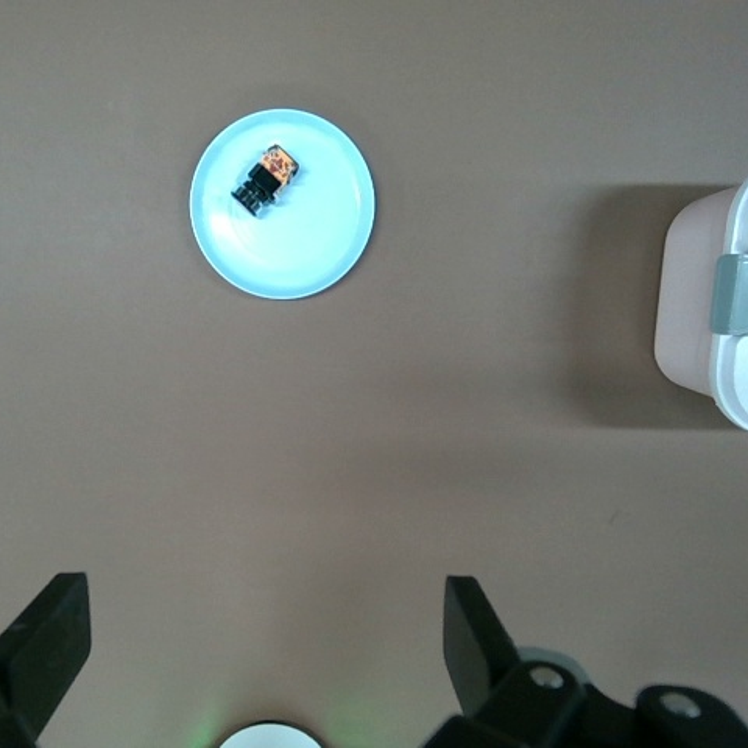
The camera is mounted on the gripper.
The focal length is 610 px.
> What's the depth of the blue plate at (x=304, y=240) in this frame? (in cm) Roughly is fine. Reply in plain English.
Looking through the camera, the blue plate at (x=304, y=240) is about 62 cm away.
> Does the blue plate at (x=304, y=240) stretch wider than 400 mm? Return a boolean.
False
